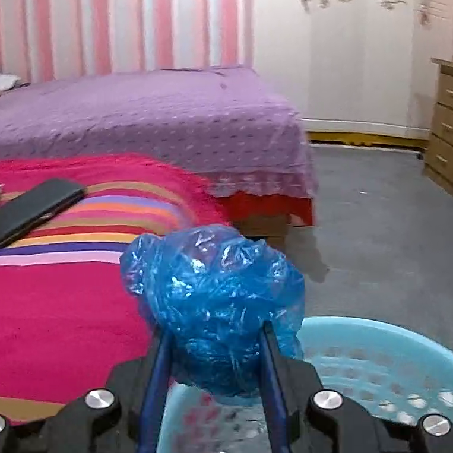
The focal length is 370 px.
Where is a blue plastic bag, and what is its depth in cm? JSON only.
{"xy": [211, 286], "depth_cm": 10.7}
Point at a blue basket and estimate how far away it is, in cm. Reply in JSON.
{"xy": [215, 444], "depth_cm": 27.4}
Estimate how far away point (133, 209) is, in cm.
43.8
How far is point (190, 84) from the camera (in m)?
1.624
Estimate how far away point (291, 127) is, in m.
1.038
